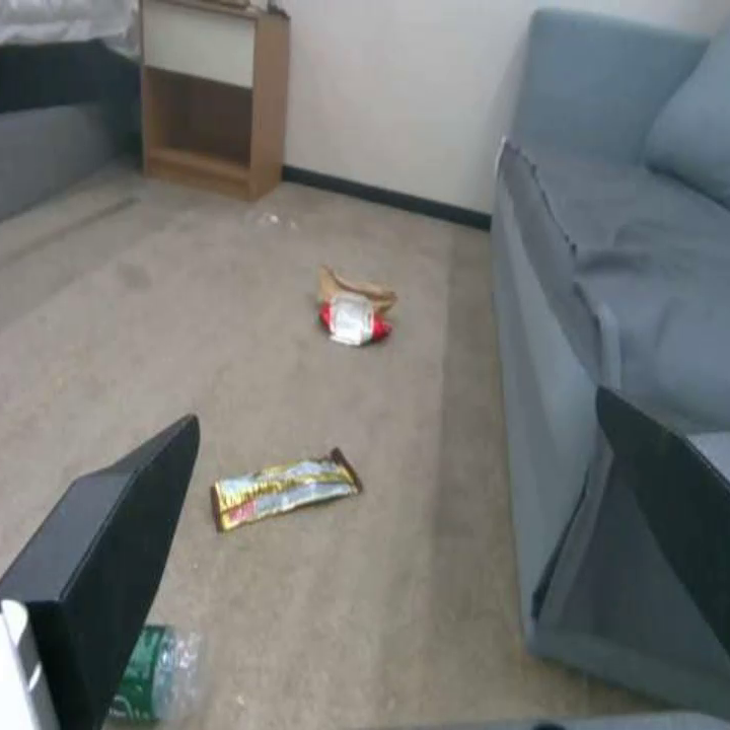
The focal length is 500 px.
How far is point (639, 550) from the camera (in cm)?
40.6
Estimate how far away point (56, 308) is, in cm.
96.8
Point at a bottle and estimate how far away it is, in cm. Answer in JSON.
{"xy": [162, 687], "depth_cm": 43.6}
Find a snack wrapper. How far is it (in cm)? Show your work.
Location: (243, 500)
Opposite edges: (212, 508), (352, 468)
Size in the image = sqrt((352 - 212)^2 + (508 - 468)^2) = 146 px
True size ≈ 20.5 cm
Distance from the camera = focal length * true size / size in the image = 500 * 20.5 / 146 = 70.2 cm
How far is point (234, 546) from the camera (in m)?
0.61
